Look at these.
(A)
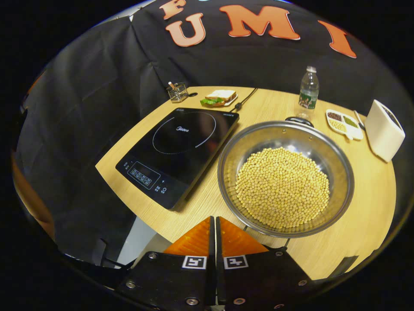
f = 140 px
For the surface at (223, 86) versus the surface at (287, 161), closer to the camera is the surface at (287, 161).
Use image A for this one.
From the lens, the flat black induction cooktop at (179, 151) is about 0.323 m away.
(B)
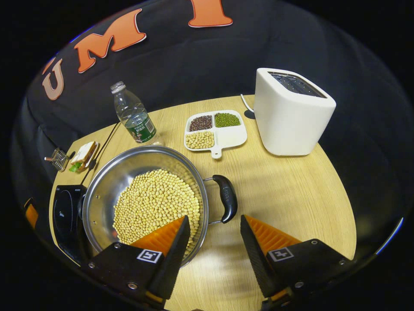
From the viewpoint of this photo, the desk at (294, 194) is 0.207 m away.
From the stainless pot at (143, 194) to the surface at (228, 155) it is 0.206 m.
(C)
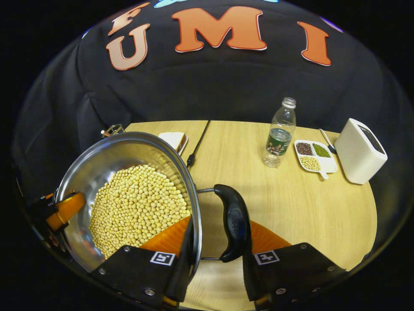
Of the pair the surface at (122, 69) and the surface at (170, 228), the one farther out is the surface at (122, 69).
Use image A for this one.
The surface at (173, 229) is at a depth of 0.241 m.
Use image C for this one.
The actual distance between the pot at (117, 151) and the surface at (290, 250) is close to 0.262 m.
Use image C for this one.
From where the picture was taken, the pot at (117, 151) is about 0.198 m away.
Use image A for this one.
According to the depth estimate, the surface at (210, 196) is 0.281 m from the camera.
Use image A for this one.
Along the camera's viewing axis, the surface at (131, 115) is 0.851 m out.
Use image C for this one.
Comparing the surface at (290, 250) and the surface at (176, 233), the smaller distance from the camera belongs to the surface at (290, 250).
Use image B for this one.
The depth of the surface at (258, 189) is 0.230 m.
